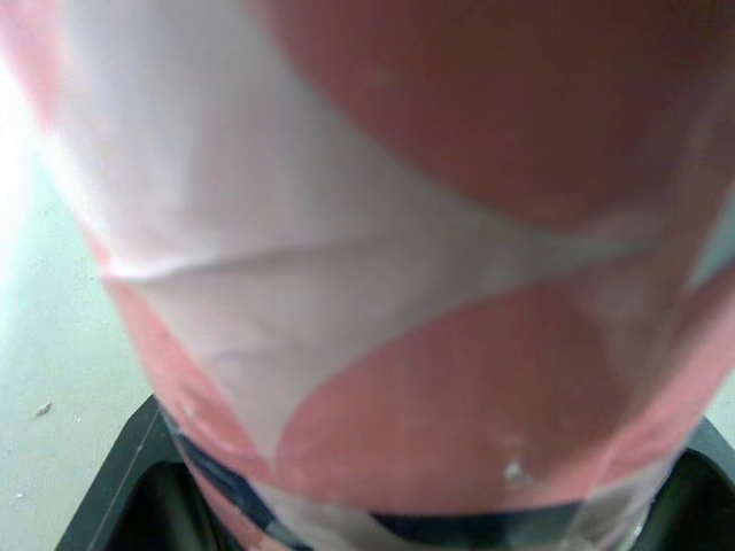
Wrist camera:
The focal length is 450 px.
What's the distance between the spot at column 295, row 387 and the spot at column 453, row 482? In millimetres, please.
34

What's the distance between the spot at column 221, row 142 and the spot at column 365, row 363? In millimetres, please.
68

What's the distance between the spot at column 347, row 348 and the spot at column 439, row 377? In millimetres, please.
20

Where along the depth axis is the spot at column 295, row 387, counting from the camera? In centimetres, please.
8.8

